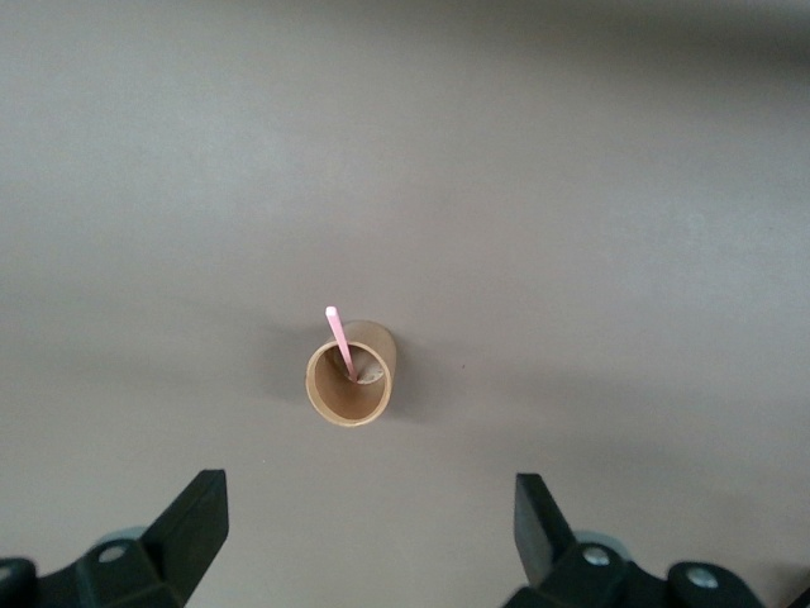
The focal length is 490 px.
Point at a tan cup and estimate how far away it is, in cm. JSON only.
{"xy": [344, 402], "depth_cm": 49.5}
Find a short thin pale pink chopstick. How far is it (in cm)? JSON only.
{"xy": [333, 317], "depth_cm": 36.5}
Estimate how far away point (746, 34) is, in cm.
50.8
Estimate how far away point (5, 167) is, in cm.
55.0
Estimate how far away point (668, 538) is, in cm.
59.0
